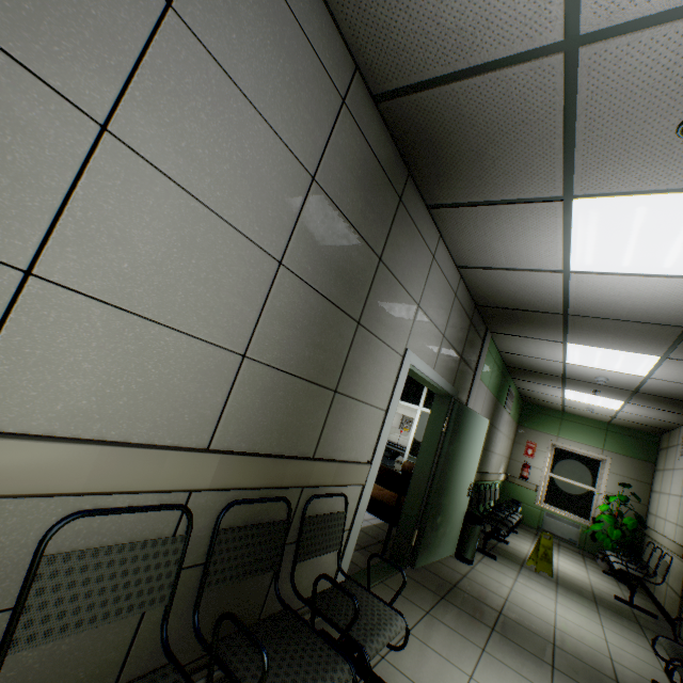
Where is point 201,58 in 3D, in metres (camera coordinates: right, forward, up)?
(-0.50, 1.22, 1.01)

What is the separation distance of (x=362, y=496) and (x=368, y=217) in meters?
2.14

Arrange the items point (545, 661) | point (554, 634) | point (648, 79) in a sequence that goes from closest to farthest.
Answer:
1. point (648, 79)
2. point (545, 661)
3. point (554, 634)

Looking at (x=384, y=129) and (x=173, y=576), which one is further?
(x=384, y=129)

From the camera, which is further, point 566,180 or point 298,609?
point 298,609

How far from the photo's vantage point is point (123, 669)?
4.54 feet

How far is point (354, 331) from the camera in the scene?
7.57ft

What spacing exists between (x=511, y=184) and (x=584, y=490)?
9567 millimetres

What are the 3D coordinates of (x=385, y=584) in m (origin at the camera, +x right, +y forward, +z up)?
(0.45, 3.44, -2.45)

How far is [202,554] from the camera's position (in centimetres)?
160

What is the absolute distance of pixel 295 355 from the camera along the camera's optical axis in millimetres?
1880

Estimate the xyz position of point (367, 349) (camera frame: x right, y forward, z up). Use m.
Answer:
(0.19, 2.48, -0.06)

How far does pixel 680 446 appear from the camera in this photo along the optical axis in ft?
21.5

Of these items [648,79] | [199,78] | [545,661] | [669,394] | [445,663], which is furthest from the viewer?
[669,394]

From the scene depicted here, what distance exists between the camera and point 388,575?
3629 mm

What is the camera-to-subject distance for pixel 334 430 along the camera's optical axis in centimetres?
232

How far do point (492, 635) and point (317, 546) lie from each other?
2.31m

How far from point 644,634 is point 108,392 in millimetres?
6880

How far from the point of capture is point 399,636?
2.68 meters

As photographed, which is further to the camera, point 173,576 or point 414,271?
point 414,271

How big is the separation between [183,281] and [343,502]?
2.02 meters

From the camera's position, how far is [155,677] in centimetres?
119

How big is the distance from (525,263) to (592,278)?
0.56 m
